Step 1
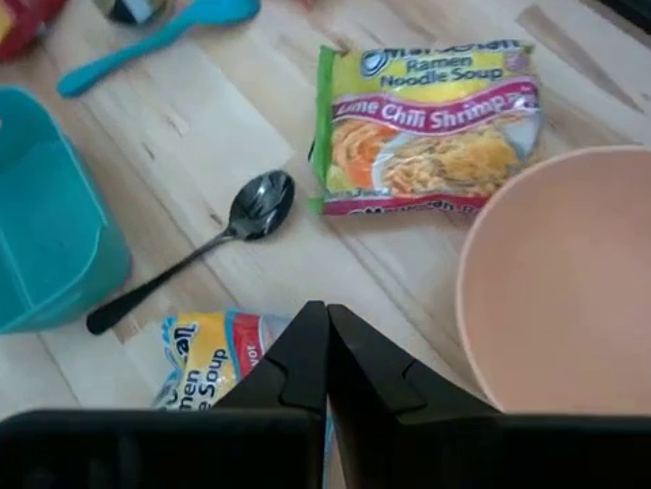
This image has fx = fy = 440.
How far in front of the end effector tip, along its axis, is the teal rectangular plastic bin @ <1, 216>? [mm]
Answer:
223mm.
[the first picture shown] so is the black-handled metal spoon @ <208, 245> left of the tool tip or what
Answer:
Yes.
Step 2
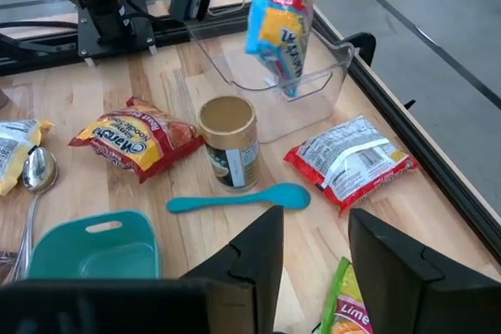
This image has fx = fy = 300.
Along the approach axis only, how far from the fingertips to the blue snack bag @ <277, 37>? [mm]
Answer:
223mm.
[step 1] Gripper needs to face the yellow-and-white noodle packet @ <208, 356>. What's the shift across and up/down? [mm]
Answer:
Left: 52mm, then down: 82mm.
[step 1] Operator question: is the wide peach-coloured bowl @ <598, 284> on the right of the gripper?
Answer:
Yes.
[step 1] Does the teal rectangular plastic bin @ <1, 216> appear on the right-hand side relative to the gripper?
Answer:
No.
